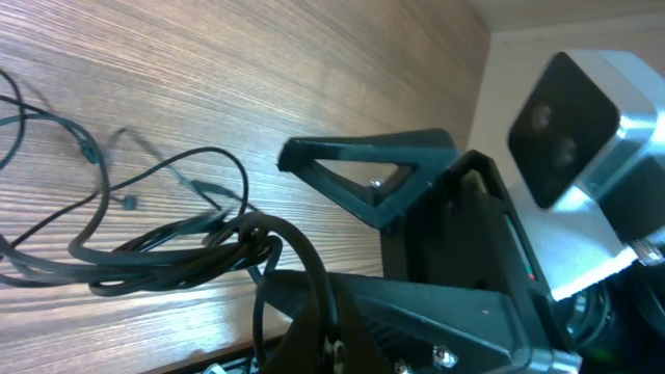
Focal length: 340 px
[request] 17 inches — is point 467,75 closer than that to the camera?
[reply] No.
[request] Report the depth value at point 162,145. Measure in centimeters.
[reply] About 36.8 centimeters from the camera.
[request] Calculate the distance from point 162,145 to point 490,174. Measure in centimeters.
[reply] The distance is about 33.7 centimeters.
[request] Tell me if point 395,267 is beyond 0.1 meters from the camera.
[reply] Yes.
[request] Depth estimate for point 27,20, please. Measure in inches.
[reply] Close to 10.8 inches.
